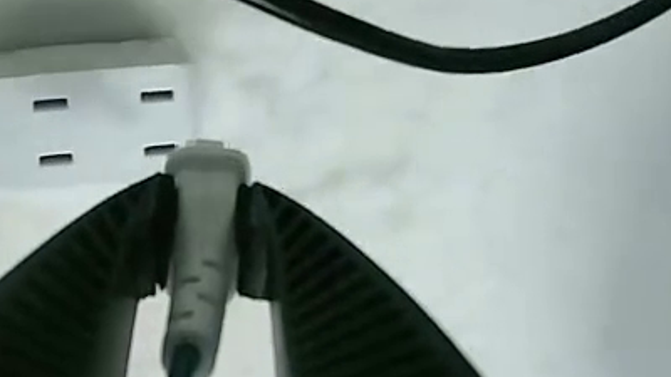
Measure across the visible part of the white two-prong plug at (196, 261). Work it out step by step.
Physical size ≈ 1.1 cm
Edges: (171, 261), (237, 262)
Size in pixels = √((237 − 171)² + (262 − 261)²) = 66 px
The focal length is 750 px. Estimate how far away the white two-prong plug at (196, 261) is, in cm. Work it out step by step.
Depth = focal length × physical size ÷ size in pixels = 750 × 1.1 ÷ 66 = 12.5 cm
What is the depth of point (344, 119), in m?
0.192
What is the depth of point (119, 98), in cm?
15.8
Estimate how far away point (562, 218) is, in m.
0.218
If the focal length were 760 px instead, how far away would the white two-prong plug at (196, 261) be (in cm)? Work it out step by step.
Depth = focal length × physical size ÷ size in pixels = 760 × 1.1 ÷ 66 = 12.7 cm
